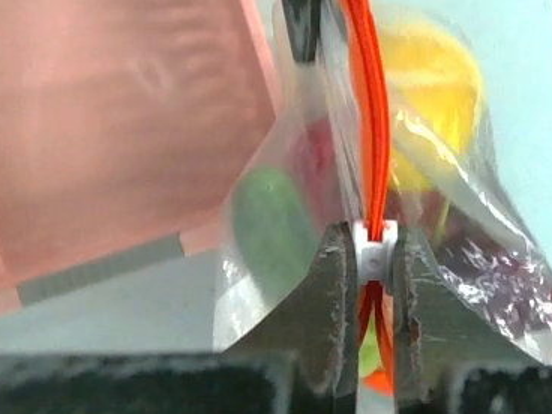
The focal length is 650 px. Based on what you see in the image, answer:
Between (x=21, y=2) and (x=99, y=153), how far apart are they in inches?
3.96

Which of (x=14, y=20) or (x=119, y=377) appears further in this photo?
(x=14, y=20)

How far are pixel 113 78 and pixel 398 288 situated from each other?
324 millimetres

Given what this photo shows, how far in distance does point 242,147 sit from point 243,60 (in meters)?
0.051

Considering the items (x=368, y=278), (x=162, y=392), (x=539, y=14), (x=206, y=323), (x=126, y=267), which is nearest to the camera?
(x=162, y=392)

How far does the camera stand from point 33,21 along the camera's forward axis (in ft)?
1.316

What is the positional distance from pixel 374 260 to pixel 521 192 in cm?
26.9

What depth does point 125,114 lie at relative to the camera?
39.6 centimetres

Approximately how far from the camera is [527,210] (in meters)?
0.360

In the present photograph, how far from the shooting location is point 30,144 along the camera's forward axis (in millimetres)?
407

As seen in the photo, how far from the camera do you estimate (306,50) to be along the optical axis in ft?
0.487

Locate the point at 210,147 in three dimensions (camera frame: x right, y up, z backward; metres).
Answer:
(-0.036, 0.035, -0.388)

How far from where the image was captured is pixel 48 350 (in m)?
0.419

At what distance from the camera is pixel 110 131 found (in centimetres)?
39.8

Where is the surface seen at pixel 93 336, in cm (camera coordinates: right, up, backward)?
(-10.4, -7.5, -41.0)

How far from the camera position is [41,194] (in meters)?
0.408

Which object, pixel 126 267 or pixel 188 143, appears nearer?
pixel 126 267
